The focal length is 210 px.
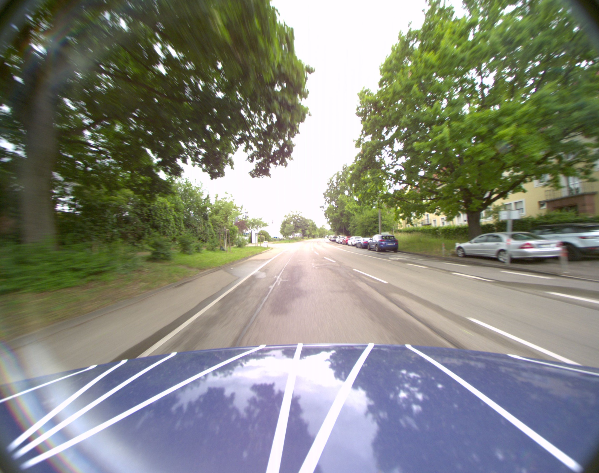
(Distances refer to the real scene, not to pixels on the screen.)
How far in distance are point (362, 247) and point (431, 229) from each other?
14.3m

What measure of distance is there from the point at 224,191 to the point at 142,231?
21.3 ft

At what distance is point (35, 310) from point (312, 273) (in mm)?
8134

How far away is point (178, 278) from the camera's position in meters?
7.84

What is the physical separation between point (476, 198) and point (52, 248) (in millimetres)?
23317

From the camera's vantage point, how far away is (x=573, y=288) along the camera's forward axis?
6.24 metres

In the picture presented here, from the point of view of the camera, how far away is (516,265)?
9718 millimetres

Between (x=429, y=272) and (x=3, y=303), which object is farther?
(x=429, y=272)

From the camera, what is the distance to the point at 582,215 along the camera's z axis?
17.8 metres

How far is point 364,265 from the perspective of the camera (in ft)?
39.7

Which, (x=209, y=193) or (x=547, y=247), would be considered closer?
(x=547, y=247)

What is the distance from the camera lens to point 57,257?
588 centimetres

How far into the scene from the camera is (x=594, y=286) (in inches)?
249

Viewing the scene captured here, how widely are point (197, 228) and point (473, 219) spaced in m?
24.6

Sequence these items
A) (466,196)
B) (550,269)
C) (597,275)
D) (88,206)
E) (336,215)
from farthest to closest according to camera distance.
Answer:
(336,215), (466,196), (88,206), (550,269), (597,275)

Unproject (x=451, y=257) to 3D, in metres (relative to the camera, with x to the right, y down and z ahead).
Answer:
(9.56, 1.16, 13.31)

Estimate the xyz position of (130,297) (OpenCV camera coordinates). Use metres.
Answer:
(-4.53, 1.55, 5.59)

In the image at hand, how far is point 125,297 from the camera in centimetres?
546

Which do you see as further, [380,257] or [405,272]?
[380,257]

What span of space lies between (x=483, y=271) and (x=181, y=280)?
41.7 ft

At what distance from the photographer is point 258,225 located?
27847mm

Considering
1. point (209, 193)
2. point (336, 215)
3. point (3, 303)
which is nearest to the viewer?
point (3, 303)

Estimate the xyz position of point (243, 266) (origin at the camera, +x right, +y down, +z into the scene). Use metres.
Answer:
(-3.45, 1.66, 12.75)
